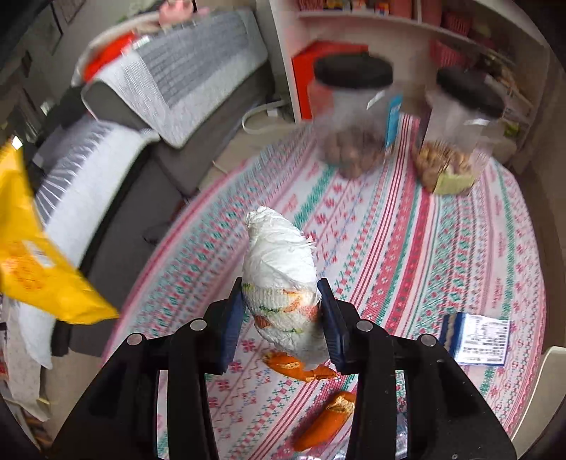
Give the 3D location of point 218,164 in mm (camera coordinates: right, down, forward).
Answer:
(-247, -254, 768)

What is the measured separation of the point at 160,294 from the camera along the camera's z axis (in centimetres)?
26.6

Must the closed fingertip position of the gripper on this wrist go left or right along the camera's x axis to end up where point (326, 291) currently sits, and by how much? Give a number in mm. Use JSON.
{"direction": "right", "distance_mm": 20}

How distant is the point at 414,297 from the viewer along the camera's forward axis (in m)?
0.210

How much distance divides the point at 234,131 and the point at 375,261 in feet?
2.588

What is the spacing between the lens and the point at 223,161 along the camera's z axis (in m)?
0.772

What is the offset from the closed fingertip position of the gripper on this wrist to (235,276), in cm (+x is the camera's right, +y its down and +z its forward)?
(-6.2, 2.0, 13.4)

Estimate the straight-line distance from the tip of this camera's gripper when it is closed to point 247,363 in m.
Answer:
0.143

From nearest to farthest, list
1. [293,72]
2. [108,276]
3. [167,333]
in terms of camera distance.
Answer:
[167,333]
[108,276]
[293,72]

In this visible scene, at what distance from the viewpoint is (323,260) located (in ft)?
0.833

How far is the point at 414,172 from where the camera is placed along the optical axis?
28.9 centimetres

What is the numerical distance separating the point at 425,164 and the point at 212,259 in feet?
1.080

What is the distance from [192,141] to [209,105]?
138mm

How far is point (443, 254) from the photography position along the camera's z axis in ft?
0.737

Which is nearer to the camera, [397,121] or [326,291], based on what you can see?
[326,291]

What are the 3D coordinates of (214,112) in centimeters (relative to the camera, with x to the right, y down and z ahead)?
(-24.2, -41.3, 65.0)

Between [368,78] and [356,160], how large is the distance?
0.430ft

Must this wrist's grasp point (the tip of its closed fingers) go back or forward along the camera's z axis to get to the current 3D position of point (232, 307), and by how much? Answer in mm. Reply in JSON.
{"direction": "back", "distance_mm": 35}

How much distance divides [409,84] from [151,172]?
1.194 metres

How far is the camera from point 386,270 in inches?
9.20

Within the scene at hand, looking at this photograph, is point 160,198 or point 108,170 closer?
point 108,170

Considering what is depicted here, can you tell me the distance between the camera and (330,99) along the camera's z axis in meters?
0.216

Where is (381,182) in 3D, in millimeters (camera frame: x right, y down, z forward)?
(143, -73, 292)

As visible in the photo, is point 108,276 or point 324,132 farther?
point 108,276

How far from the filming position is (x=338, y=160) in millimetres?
309

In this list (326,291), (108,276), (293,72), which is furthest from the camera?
(293,72)

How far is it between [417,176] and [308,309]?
28.9 centimetres
